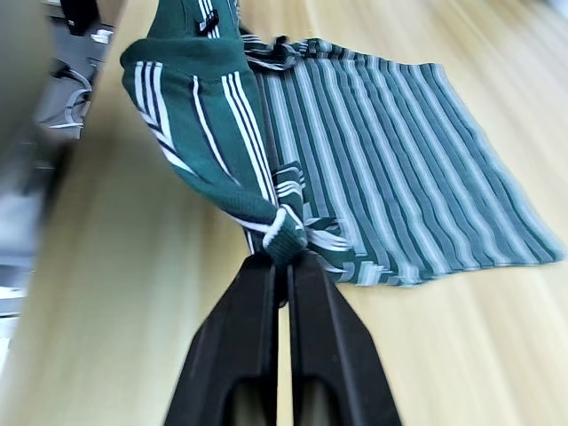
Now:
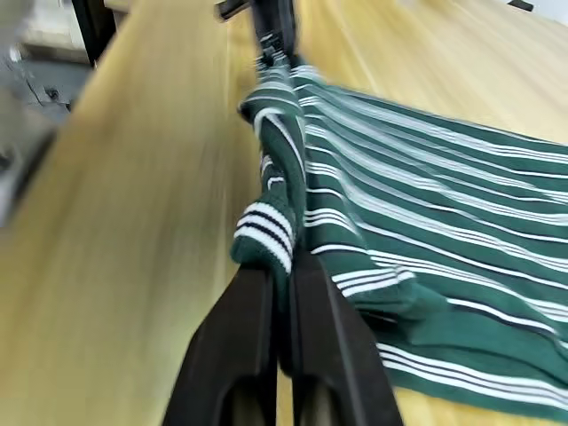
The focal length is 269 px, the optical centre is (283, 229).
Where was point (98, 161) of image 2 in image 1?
[92, 157]
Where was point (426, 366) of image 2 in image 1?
hidden
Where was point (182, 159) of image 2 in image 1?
[159, 153]
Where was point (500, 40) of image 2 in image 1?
[456, 24]
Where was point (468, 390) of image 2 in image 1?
hidden
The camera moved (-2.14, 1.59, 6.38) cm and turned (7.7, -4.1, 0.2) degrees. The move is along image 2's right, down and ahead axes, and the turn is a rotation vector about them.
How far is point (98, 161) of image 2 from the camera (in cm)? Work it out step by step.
Same point in image 1: (92, 157)
Lens distortion: small
Corrected for the turn = (92, 157) rotated by (-7.7, 4.1, -0.2) degrees = (124, 198)
Shift in y = 198 - 161 = 37 px
Pixels from centre = 198 - 229 = -31 px
Depth = (focal length × move down - pixels from centre × move ahead) / shift = (269 × 1.59 - (-31) × 6.38) / 37 = (427.71 - (-197.78)) / 37 = 625.49 / 37 = 16.9 cm
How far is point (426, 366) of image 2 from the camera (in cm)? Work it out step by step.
Same point in image 1: hidden, so can't triangulate
Estimated depth ≈ 12.9 cm
